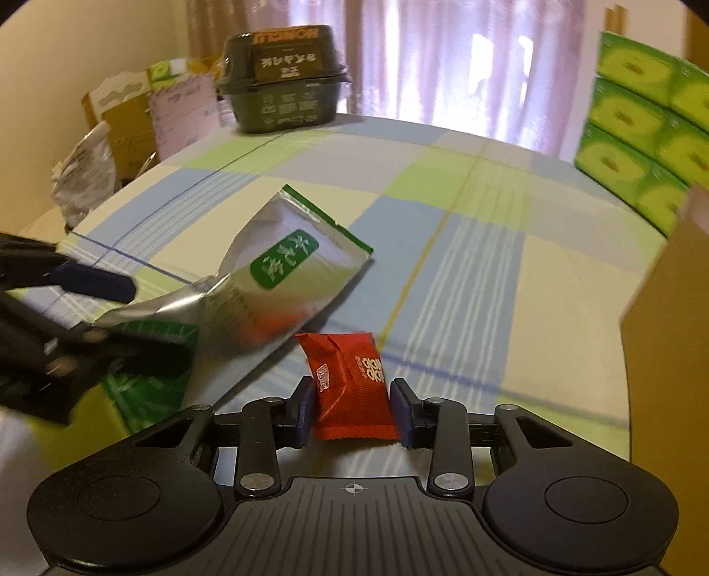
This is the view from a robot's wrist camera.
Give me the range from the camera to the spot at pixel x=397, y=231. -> about 274 mm
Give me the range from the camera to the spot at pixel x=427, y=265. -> about 243 mm
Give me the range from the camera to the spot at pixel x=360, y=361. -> about 139 mm
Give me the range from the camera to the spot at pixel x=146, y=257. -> about 260 mm
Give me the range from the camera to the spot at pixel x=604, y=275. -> about 237 mm
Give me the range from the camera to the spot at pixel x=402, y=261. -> about 246 mm
